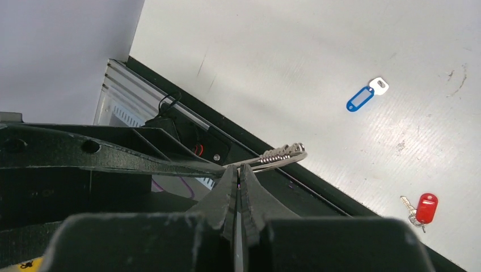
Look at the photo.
Which direction, left or right, in the camera's frame, would you tell someone to slide the red key at x=428, y=199 so it sits level with the gripper side to side? Left
If this photo were mirrored horizontally, on which side of the blue-tagged key at x=378, y=87 would the gripper appear, left or right? Right
Sliding the blue-tagged key at x=378, y=87 straight sideways out of the frame, which way is the shorter trip, left or right? Right
